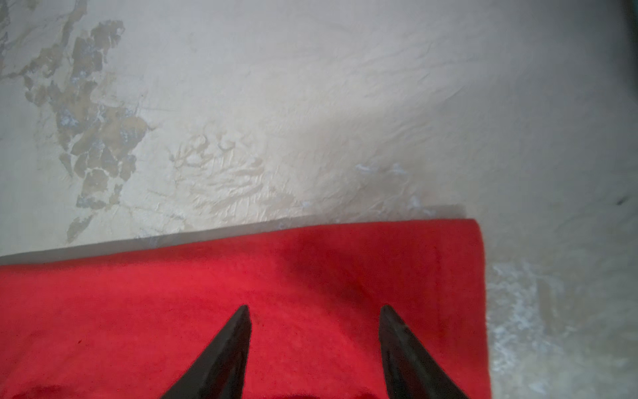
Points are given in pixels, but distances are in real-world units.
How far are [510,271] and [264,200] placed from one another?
0.13 meters

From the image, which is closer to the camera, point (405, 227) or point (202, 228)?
point (405, 227)

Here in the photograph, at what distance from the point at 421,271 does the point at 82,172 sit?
0.26 meters

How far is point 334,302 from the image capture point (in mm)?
122

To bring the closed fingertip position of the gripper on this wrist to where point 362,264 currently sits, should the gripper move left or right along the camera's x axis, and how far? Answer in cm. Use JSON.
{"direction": "right", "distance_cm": 2.6}

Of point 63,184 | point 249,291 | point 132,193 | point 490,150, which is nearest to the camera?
point 490,150

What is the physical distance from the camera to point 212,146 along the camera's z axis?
15.0 cm

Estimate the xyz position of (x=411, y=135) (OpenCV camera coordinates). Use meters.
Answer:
(0.051, -0.031, 0.118)

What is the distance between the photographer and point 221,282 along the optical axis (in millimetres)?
138

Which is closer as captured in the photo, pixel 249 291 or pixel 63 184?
pixel 249 291

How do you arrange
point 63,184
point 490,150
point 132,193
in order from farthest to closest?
point 63,184, point 132,193, point 490,150

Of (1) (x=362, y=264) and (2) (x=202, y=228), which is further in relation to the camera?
(2) (x=202, y=228)

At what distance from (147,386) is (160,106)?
0.18 metres

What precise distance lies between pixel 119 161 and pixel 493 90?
0.810 feet

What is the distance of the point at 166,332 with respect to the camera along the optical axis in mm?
147

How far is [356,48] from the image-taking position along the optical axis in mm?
128

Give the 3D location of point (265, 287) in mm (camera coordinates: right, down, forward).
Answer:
(-29, 49, 131)

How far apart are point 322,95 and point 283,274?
100 mm

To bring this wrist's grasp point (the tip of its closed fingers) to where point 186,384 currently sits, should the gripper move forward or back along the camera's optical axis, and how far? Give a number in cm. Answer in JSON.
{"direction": "back", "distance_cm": 3.6}

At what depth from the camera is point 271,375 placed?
0.13m

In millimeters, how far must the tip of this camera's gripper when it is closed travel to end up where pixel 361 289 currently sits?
36

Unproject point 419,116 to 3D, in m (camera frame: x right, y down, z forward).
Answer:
(0.054, -0.040, 0.117)

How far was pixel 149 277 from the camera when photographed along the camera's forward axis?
0.15 metres

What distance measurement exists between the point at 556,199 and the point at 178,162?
0.702 ft

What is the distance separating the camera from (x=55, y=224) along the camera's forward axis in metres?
0.19

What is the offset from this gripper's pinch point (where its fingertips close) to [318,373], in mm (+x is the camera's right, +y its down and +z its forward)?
(3, 41, 30)

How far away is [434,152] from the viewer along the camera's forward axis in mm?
115
